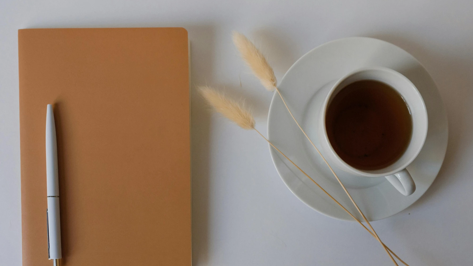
I need to know which is nearer the camera, the closed notebook located at (107, 152) or the white ceramic cup located at (417, 125). Answer: white ceramic cup
In this picture, how far from the camera is the pen clip located at (48, 234)? In cm, please. Round it. Leave out the unit. Answer: 35
Depth to the white pen located at (52, 192), please. In cm, please. Round it. Leave out the unit. Answer: 35
Report the longest visible dimension of the pen clip located at (48, 234). In cm, please. Round it. Leave out the unit. Answer: 4
the pen barrel located at (51, 153), width
In cm, please. Round it. Leave out the unit. Answer: 1
